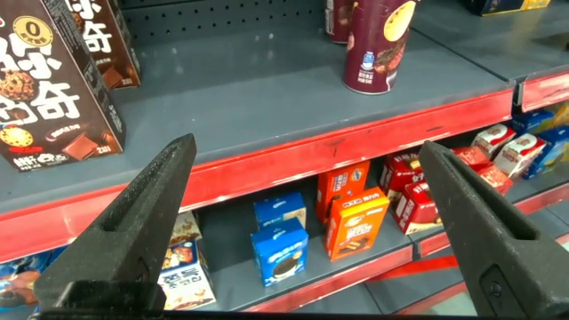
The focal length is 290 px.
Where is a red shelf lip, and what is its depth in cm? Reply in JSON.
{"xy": [546, 90], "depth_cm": 41.0}
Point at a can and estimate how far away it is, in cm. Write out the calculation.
Position in the image: (382, 17)
Edge pixels: (348, 40), (404, 49)
Size in the image = √((404 - 348)² + (49 - 40)²) = 57 px
Actual size ≈ 6.3 cm
Depth = focal length × actual size / size in the image = 290 × 6.3 / 57 = 32.1 cm
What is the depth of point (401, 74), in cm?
39.7
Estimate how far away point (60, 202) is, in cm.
24.3
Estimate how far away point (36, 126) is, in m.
0.235
